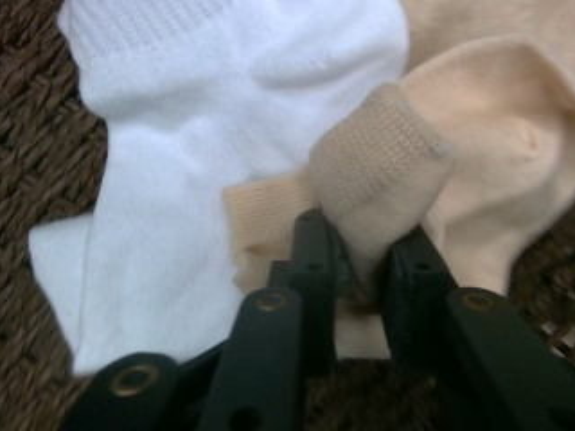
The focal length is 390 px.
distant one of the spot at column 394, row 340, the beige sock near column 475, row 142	beige sock near column 475, row 142
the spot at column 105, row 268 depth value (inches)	5
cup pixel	Not visible
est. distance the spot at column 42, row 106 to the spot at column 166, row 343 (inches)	3
